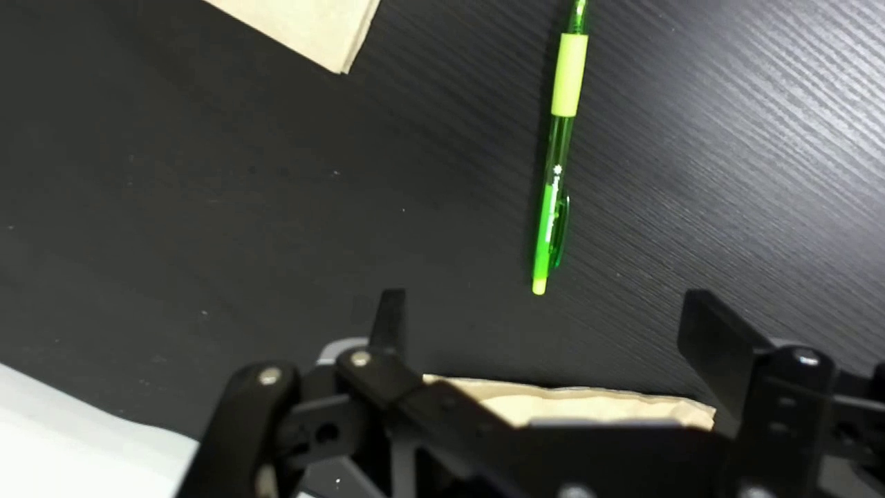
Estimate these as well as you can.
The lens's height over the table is 22.9 cm.
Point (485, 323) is 0.0 cm above the table.
